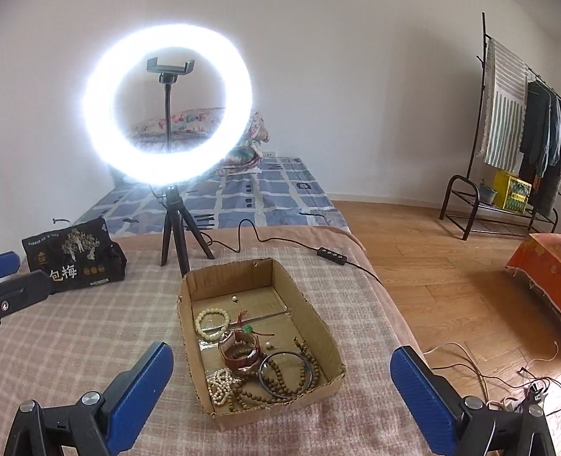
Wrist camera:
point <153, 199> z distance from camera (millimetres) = 940
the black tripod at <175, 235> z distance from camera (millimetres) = 453
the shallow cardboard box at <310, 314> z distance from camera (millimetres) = 352
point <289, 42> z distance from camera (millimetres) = 1366
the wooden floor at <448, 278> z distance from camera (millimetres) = 1077
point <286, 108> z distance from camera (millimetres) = 1571
